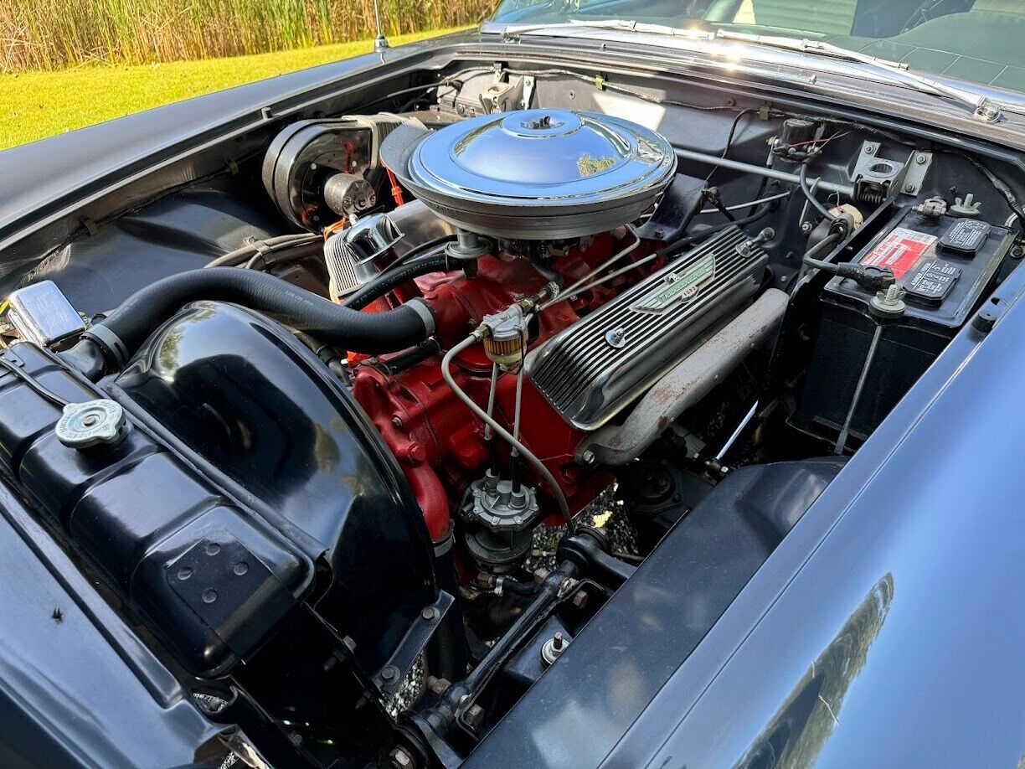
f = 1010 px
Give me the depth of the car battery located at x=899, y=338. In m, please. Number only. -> 1.22
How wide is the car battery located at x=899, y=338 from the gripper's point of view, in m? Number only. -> 0.16
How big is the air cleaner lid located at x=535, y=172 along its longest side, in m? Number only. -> 0.36
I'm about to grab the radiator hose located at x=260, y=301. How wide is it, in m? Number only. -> 0.05
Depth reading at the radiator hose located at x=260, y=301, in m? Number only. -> 1.26
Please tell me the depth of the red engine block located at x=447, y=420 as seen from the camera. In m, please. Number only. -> 1.37
